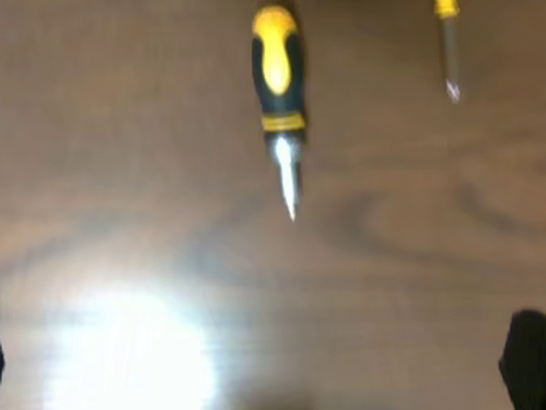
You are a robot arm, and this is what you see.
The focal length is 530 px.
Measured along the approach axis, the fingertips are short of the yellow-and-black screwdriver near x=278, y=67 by 21.4 cm.
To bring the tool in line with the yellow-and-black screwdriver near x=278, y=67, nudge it right.
